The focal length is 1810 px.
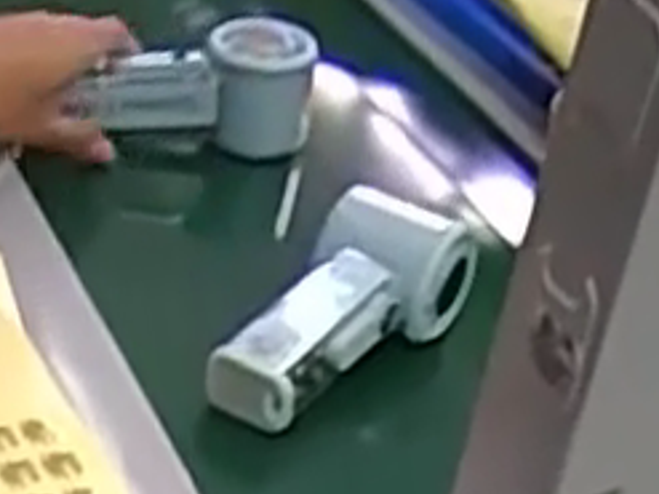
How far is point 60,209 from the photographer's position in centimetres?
102.5

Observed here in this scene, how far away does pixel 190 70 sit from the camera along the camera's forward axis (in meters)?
0.97

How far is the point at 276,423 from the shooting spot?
76.5 centimetres

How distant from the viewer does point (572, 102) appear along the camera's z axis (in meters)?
0.38

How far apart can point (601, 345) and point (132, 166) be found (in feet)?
2.13

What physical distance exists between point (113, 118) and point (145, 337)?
196 mm

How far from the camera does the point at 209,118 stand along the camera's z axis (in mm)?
989

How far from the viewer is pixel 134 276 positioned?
42.46 inches

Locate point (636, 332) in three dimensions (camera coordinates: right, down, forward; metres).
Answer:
(0.063, 0.018, 0.383)

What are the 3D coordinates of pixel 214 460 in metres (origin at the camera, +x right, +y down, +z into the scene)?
(-0.051, 0.094, 0.798)

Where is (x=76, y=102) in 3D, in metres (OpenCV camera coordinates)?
(-0.135, -0.077, 0.954)

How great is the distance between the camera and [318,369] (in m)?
0.79

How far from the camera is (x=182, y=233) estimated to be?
3.484 ft

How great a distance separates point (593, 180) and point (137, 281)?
28.66 inches

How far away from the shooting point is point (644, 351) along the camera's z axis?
0.39 m
